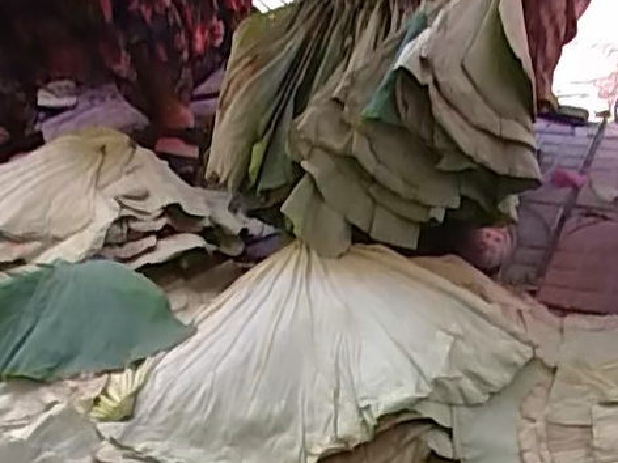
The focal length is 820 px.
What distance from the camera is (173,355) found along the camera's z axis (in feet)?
3.23

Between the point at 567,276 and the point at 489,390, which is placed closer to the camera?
the point at 489,390

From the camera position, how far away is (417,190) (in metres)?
1.11

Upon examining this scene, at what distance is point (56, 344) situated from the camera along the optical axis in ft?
3.37

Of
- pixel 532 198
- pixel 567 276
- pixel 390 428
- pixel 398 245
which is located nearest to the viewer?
pixel 390 428

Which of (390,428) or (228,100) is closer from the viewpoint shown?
(390,428)

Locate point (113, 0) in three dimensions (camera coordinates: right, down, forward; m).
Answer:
(-0.339, -0.402, 1.449)

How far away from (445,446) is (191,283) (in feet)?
1.91

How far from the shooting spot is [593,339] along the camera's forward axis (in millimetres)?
1028

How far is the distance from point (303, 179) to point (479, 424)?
15.71 inches

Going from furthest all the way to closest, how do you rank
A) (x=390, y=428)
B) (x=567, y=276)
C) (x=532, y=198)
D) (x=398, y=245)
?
1. (x=532, y=198)
2. (x=567, y=276)
3. (x=398, y=245)
4. (x=390, y=428)

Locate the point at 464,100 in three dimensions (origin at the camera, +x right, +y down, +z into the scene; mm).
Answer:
(206, -175, 1074)

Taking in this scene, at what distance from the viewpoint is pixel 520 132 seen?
106.5cm

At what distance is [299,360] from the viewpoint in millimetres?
920

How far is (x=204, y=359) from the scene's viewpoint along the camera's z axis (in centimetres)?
96.2

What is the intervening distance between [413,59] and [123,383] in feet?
1.81

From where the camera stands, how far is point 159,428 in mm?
874

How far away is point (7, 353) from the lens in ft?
3.46

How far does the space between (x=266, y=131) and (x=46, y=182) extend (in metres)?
0.50

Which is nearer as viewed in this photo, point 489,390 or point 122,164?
point 489,390

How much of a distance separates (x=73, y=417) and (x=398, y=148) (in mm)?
513

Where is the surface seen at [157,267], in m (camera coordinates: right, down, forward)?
(-0.231, 0.055, 1.270)

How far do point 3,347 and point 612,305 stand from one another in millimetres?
833
